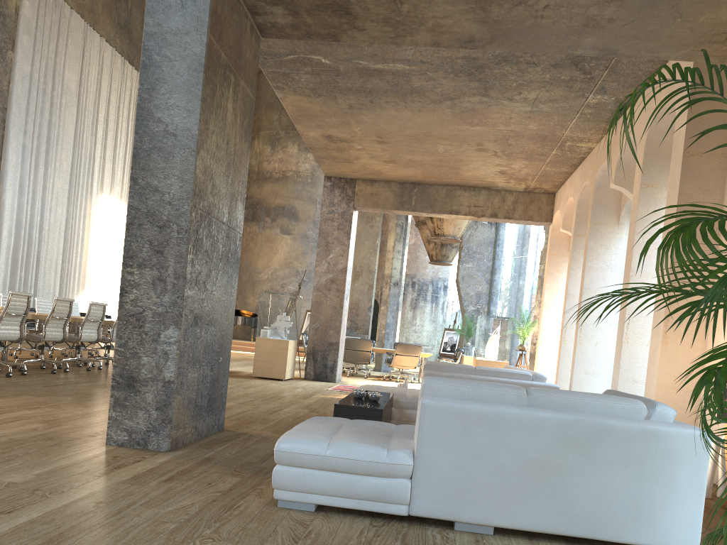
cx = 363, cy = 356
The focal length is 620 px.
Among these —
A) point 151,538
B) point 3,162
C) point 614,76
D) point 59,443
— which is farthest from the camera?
point 3,162

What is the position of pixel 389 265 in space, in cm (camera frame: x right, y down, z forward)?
(74, -259, 1775)

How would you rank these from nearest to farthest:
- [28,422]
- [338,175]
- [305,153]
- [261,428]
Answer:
1. [28,422]
2. [261,428]
3. [338,175]
4. [305,153]

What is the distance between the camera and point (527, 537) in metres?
3.01

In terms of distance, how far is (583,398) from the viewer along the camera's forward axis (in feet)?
9.99

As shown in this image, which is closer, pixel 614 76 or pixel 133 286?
pixel 133 286

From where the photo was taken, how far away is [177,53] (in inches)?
160

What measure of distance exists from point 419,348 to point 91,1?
535 inches

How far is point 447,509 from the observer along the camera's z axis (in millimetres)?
2998

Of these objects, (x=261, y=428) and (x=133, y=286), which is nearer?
(x=133, y=286)

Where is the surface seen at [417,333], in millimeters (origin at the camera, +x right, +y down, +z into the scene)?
(2175, -948, 24982)

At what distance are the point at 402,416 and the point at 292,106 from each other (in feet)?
15.1

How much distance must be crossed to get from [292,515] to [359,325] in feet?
51.9

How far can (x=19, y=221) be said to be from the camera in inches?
593

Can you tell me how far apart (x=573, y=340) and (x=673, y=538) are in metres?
6.91

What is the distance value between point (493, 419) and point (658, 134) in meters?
4.98

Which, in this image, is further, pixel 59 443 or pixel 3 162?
pixel 3 162

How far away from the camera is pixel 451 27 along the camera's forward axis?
4660mm

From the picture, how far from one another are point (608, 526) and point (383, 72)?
18.7ft

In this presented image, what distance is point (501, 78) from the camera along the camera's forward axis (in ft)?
22.3

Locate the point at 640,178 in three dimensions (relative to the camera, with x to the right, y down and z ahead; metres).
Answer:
(2.90, -1.86, 6.52)

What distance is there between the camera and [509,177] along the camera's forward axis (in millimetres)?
10579

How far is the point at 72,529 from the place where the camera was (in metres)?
2.49
